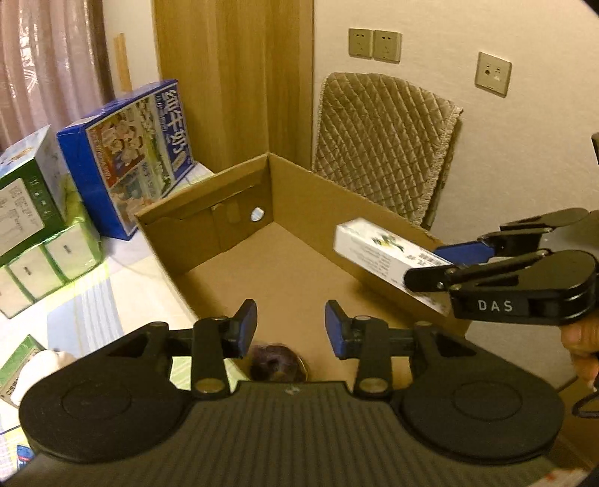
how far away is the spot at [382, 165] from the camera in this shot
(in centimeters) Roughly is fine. 72 cm.
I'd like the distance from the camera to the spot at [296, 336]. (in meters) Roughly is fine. 0.32 m.
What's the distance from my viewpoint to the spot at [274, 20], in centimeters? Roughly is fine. 61 cm.
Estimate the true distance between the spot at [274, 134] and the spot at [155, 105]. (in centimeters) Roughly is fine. 45 cm.
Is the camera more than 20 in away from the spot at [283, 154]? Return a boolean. True
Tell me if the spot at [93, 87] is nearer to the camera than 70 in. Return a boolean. True
